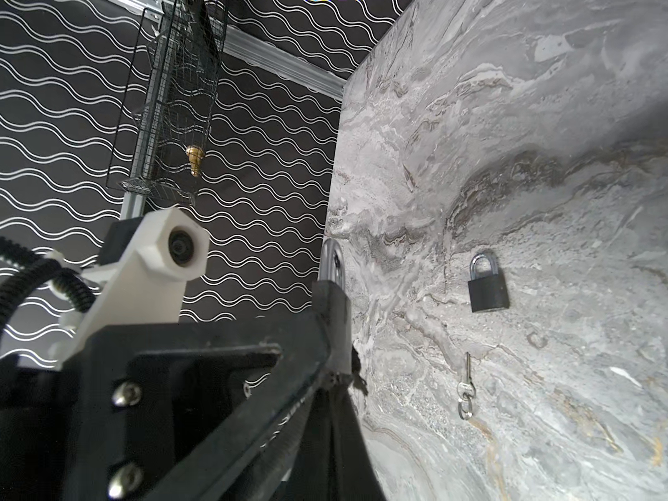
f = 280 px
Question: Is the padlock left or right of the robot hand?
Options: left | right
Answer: right

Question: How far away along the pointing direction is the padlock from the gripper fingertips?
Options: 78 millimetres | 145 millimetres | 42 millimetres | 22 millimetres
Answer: 145 millimetres

